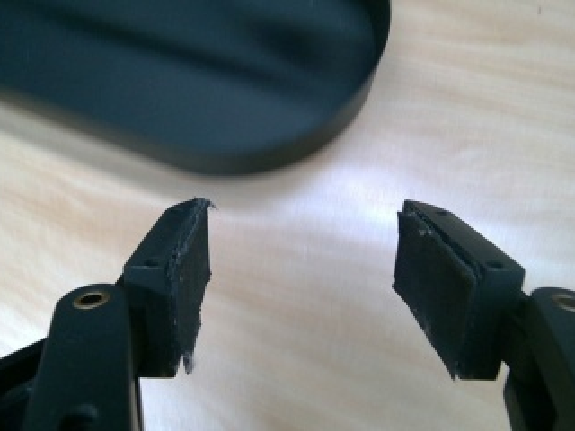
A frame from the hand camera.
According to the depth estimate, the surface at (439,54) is 20.8 cm from the camera.
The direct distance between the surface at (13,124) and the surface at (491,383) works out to 25.3 cm.
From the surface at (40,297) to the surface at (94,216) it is 4.2 cm.
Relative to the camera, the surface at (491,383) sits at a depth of 15.8 cm.
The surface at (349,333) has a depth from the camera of 16.4 cm.
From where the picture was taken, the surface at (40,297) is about 16.7 cm away.
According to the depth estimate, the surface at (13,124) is 19.4 cm from the camera.
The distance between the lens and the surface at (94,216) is 17.9 cm.
